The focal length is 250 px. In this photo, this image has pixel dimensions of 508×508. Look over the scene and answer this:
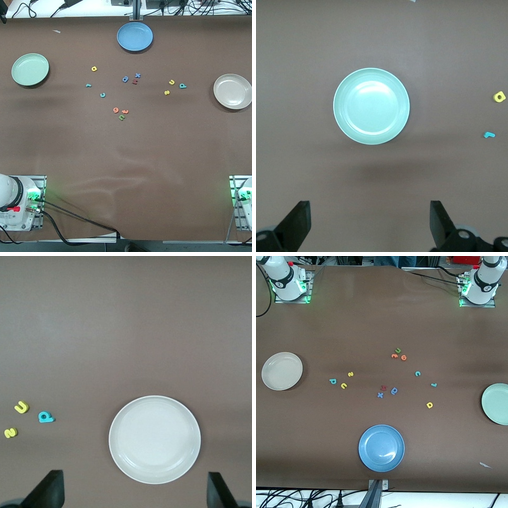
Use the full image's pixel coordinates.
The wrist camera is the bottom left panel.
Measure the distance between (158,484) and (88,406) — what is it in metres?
0.240

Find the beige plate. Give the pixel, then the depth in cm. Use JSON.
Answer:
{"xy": [154, 439], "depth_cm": 53.6}

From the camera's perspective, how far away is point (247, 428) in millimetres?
511

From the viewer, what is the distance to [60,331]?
0.548m

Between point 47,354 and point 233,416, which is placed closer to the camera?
point 233,416

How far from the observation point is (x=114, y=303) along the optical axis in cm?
52.6

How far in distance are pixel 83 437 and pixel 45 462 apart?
0.109 m

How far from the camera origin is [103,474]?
56.6 cm

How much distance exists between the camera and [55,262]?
536 millimetres

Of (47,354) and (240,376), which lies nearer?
(240,376)

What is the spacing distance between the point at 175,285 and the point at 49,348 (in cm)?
30.1

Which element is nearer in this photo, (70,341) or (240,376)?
(240,376)

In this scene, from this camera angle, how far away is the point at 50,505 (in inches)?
5.24

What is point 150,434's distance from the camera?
53.6cm

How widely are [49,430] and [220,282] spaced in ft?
1.619

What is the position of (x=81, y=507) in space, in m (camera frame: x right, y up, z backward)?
(-0.105, -0.295, -0.580)

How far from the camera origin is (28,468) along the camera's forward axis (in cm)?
58.9

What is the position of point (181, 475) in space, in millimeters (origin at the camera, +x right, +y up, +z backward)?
(121, -205, -516)
